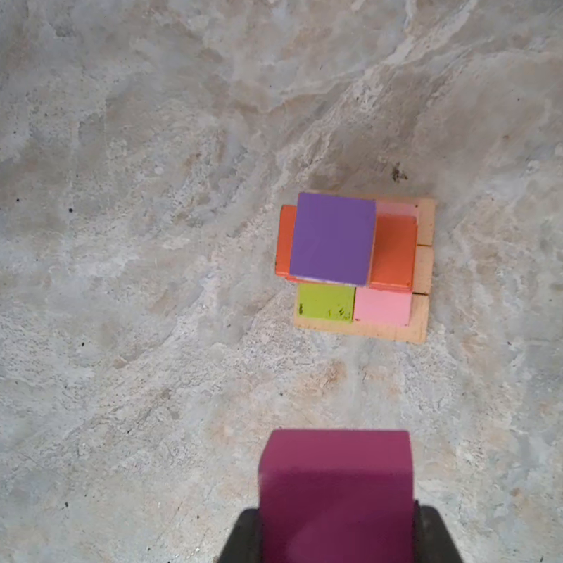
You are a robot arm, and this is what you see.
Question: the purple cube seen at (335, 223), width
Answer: 1.2 inches

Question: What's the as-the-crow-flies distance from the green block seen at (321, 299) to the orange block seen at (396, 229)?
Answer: 2.6 inches

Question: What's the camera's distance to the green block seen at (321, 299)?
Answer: 9.9 inches

